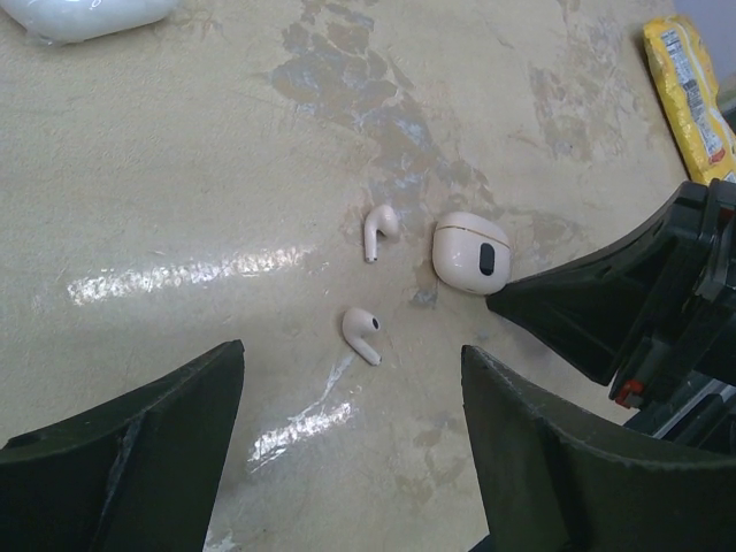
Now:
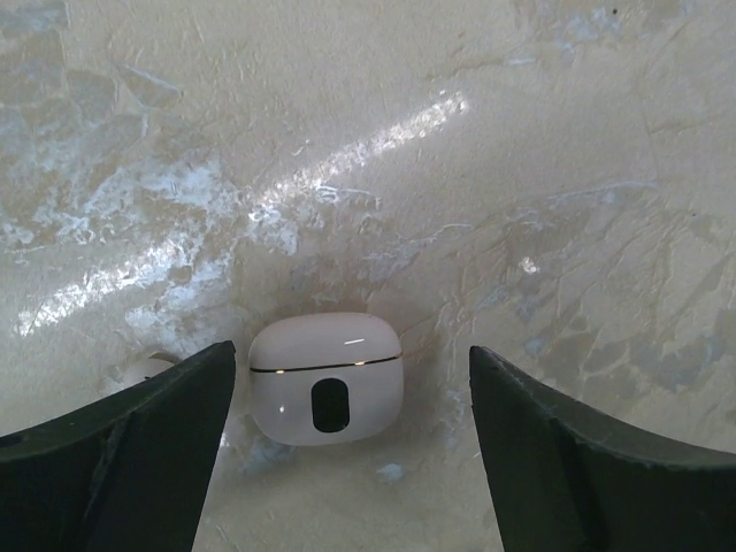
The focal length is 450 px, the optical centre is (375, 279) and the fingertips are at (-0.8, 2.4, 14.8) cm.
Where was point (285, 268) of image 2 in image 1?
[446, 194]
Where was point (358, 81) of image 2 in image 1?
[483, 122]
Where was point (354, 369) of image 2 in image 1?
[497, 244]
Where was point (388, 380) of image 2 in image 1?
[507, 259]
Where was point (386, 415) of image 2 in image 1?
[502, 281]
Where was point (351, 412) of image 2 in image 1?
[494, 267]
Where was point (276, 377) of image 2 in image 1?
[462, 234]
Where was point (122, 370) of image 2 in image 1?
[361, 213]
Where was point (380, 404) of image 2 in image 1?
[502, 271]
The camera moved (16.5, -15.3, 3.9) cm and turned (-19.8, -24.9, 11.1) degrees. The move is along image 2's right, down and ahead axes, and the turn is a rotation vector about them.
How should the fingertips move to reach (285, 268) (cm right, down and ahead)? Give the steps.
Same point in image 1: (446, 194)
Lens distortion: small
Without the rotation = (446, 194) rotated by (19.8, 24.9, -11.1) degrees = (666, -67)
Shift in x = 666 − 285 = 381 px
Pixels from centre = 666 − 375 = 291 px
Depth = (focal length × move right − pixels from centre × move ahead) ÷ shift = (450 × 16.5 − 291 × 3.9) ÷ 381 = (7425 − 1134.9) ÷ 381 = 6290.1 ÷ 381 = 16.5 cm
Right of the camera = (x − centre x) × depth ÷ focal length = (285 − 375) × 16.5 ÷ 450 = -3.3 cm
Down from the camera = (y − centre y) × depth ÷ focal length = (268 − 279) × 16.5 ÷ 450 = -0.4 cm
Offset = (right, down, depth) − fingertips = (-3.3, -0.4, 16.5) − (-0.8, 2.4, 14.8) = (-2.5, -2.8, 1.7) cm
Between the fingers? no
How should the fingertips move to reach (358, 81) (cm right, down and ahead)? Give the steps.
Same point in image 1: (483, 122)
Lens distortion: small
Without the rotation = (483, 122) rotated by (19.8, 24.9, -11.1) degrees = (725, -221)
Shift in x = 725 − 358 = 367 px
Pixels from centre = 725 − 375 = 350 px
Depth = (focal length × move right − pixels from centre × move ahead) ÷ shift = (450 × 16.5 − 350 × 3.9) ÷ 367 = (7425 − 1365) ÷ 367 = 6060 ÷ 367 = 16.5 cm
Right of the camera = (x − centre x) × depth ÷ focal length = (358 − 375) × 16.5 ÷ 450 = -0.6 cm
Down from the camera = (y − centre y) × depth ÷ focal length = (81 − 279) × 16.5 ÷ 450 = -7.3 cm
Offset = (right, down, depth) − fingertips = (-0.6, -7.3, 16.5) − (-0.8, 2.4, 14.8) = (0.2, -9.7, 1.7) cm
Between the fingers? no
